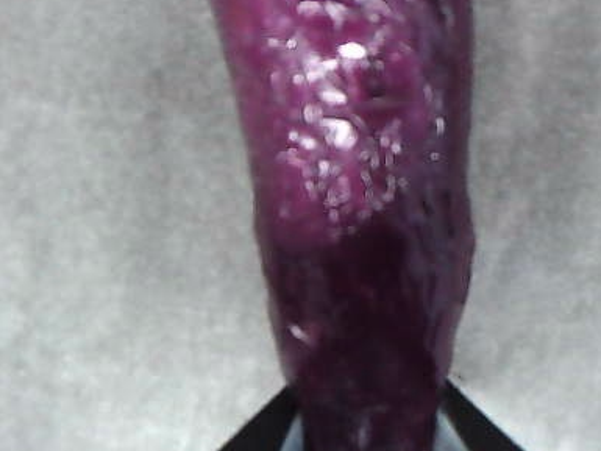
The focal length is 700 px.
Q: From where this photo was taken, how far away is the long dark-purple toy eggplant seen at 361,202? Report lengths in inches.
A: about 3.8 in
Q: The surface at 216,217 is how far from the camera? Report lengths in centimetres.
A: about 13.9 cm
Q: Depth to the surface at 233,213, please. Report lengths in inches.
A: about 5.4 in
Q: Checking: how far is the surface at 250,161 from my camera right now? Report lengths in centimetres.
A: about 10.4 cm
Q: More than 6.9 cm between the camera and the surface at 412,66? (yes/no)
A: yes
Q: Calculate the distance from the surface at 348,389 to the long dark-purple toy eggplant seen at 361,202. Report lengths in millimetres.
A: about 31 mm
